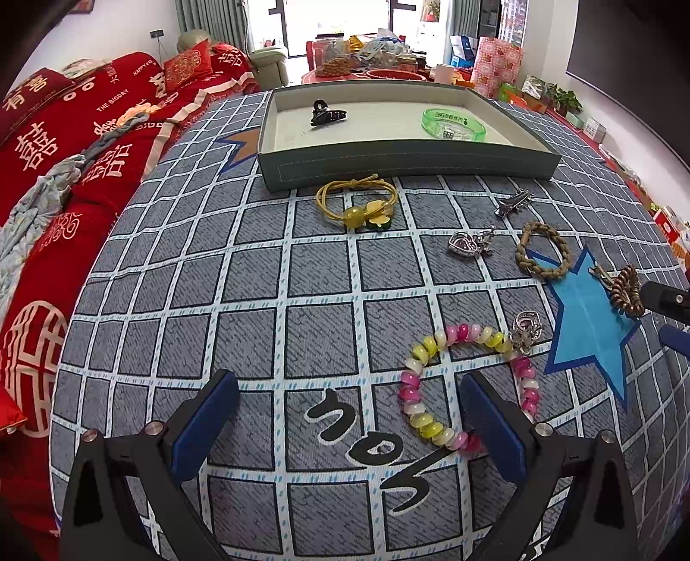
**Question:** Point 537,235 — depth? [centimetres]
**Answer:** That's 16.2 cm.

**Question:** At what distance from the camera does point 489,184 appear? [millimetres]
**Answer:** 193 mm.

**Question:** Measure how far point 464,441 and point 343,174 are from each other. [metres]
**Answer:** 0.185 m

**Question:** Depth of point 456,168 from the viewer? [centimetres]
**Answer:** I'd say 19.1 cm.

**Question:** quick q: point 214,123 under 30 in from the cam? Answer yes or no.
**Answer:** yes

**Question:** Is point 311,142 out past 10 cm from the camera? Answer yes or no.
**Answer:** yes

